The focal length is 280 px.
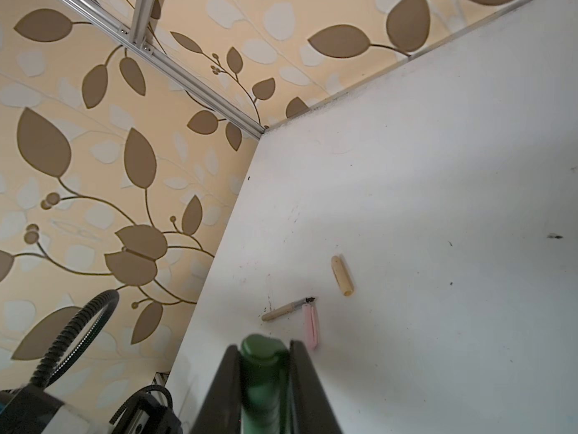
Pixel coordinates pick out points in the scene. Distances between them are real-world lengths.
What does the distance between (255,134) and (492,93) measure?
2.216 ft

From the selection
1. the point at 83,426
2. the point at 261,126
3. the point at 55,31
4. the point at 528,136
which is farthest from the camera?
the point at 261,126

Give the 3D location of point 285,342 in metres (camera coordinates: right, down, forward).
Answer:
(-0.008, 0.178, 0.441)

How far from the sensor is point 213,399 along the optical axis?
7.0cm

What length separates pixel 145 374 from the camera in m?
0.739

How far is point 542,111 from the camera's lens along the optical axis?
0.972ft

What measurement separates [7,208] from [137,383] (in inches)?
20.04

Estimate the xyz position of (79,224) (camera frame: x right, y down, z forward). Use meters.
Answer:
(-0.514, 0.017, 0.642)

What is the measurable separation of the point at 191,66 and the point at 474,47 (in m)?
0.645

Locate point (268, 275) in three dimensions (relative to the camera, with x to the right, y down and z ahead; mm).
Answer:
(-42, 103, 543)

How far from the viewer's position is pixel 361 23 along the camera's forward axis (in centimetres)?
47.5

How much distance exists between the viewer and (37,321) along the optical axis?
1.967ft

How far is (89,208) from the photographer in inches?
25.64

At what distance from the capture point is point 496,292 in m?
0.270

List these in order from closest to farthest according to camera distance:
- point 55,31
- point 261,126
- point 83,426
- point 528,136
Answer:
point 83,426 < point 528,136 < point 55,31 < point 261,126

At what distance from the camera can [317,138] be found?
600mm

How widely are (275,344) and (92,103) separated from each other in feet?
2.657

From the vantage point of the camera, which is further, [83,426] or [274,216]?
[274,216]

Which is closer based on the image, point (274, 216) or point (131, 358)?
point (274, 216)

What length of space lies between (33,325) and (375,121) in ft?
2.711

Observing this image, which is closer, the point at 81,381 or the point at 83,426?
the point at 83,426

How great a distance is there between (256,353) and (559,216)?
0.966 ft

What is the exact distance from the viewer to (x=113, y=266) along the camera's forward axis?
0.687 m
